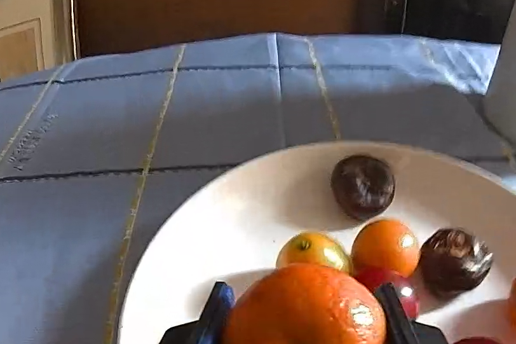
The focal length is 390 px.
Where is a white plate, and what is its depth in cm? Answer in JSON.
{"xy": [229, 233], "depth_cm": 22.0}
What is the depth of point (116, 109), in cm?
34.5
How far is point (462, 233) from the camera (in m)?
0.214
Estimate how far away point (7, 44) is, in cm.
76.7
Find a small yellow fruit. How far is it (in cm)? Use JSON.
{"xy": [309, 247], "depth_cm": 18.3}
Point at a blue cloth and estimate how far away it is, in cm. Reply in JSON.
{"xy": [38, 161], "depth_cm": 28.4}
